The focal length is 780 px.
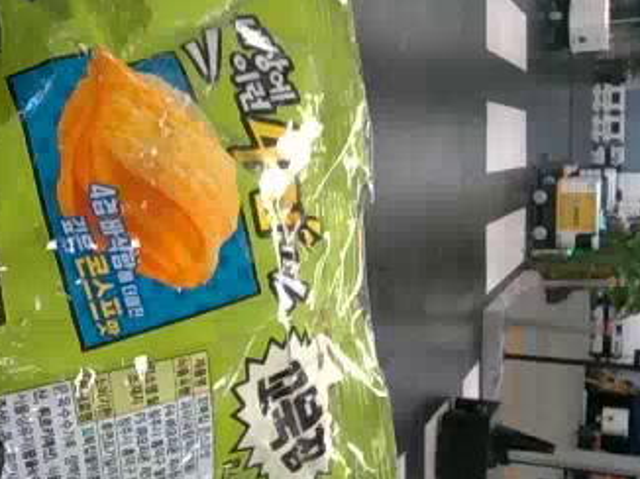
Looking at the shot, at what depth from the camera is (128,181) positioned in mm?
177

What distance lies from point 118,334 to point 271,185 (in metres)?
0.054

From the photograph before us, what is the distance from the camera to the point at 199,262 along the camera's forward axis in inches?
7.42

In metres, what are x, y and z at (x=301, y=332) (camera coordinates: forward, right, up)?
(0.209, -0.005, -0.025)

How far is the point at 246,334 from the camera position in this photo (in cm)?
19.8

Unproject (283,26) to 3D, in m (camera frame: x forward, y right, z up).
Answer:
(0.204, -0.010, 0.056)

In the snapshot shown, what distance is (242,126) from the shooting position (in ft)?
0.647

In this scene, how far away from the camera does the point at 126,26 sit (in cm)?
18.3

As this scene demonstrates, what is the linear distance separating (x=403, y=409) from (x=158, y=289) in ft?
13.681

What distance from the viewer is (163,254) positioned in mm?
184

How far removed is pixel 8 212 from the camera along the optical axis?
0.555ft

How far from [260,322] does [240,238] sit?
0.023 m

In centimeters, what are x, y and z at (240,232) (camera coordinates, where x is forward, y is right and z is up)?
(19.4, -2.0, 0.2)

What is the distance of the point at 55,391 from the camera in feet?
0.578

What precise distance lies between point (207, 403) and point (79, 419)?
0.104ft

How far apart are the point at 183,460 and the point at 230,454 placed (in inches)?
0.49

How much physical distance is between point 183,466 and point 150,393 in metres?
0.024

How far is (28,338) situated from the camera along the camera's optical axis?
0.172m
